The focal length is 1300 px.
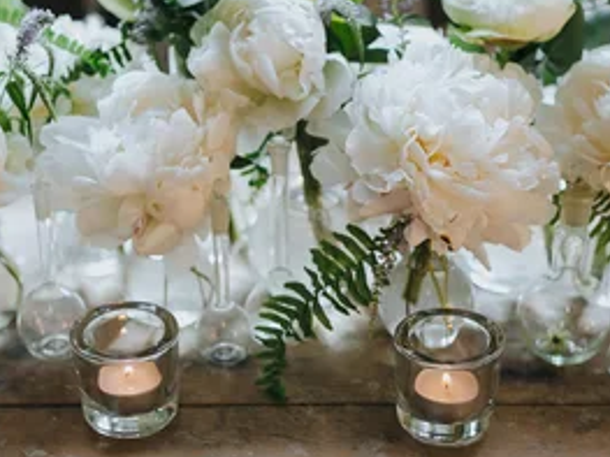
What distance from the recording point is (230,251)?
53.0 inches

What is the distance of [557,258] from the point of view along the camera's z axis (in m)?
1.24

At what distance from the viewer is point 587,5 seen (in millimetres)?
1208

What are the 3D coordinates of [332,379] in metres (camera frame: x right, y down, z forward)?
(0.03, 0.14, 1.18)

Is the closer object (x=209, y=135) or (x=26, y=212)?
(x=209, y=135)

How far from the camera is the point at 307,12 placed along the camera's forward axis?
1059mm

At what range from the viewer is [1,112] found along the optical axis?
116cm

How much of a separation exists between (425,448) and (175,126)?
1.10 feet

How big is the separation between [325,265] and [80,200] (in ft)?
0.68

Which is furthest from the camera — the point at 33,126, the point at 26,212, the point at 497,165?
the point at 26,212

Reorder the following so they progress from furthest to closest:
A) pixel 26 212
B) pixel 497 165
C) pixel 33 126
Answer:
pixel 26 212 → pixel 33 126 → pixel 497 165

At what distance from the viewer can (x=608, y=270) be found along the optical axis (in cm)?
125

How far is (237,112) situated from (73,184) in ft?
0.49

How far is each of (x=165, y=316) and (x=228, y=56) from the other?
228 mm

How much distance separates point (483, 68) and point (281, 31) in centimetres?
17

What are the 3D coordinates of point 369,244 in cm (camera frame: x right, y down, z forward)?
(5, 1, 108)

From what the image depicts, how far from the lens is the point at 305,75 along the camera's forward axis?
105cm

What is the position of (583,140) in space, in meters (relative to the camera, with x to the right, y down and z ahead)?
(0.23, -0.07, 1.07)

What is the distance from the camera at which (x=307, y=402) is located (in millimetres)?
1148

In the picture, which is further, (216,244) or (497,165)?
(216,244)

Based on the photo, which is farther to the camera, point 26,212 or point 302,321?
point 26,212

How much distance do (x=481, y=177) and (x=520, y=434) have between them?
0.24 metres

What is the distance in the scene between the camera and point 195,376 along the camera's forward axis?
46.8 inches
